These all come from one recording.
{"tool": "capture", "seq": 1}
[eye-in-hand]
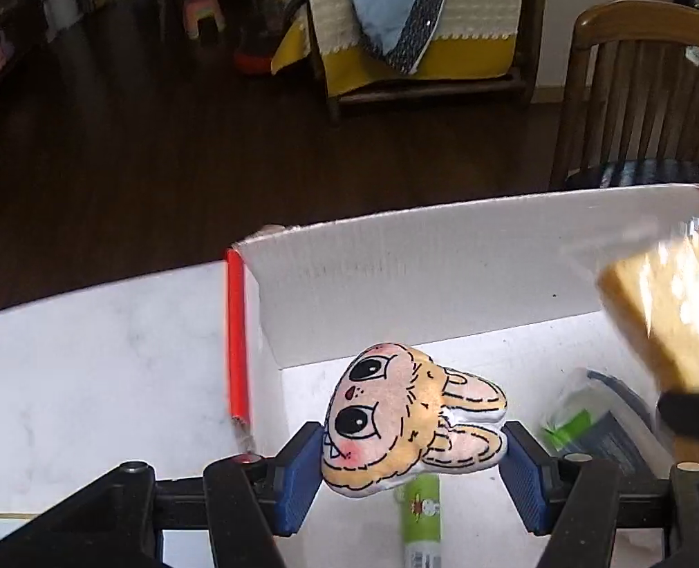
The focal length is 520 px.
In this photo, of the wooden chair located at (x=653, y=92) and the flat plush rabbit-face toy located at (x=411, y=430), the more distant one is the wooden chair.
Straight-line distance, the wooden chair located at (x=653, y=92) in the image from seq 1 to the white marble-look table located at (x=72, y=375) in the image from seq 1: 1.125 metres.
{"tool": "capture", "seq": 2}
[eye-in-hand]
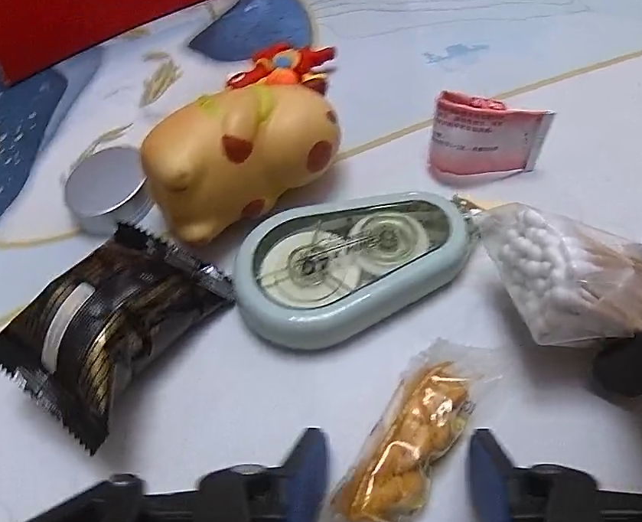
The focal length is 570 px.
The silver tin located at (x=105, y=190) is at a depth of 0.225 metres.
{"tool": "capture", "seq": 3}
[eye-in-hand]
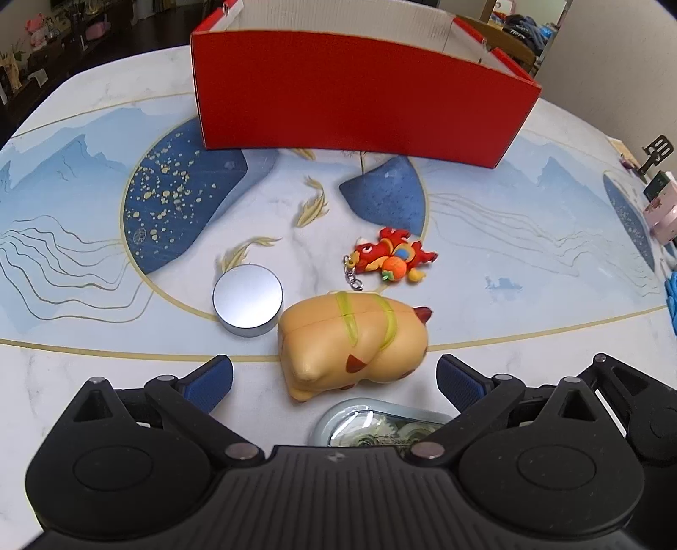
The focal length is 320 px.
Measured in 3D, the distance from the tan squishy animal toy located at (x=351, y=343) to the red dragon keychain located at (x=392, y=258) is 0.082 metres.
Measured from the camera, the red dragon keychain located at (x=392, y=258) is 0.197 metres away.
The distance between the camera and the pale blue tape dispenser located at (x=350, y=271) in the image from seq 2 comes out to 0.190 metres.
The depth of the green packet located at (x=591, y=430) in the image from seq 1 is 0.237 metres.
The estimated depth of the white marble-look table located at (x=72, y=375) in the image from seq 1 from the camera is 0.340 metres.
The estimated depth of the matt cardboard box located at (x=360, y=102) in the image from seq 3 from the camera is 0.213 metres.
